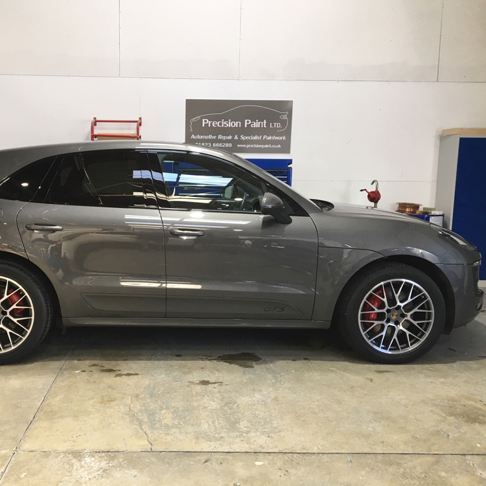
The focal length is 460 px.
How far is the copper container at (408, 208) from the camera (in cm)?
569.9
